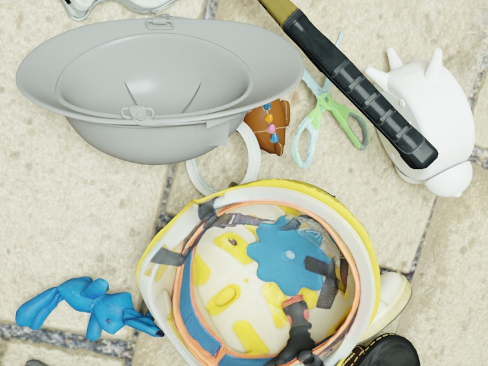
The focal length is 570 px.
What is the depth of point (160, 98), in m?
0.522
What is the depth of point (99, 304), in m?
0.608
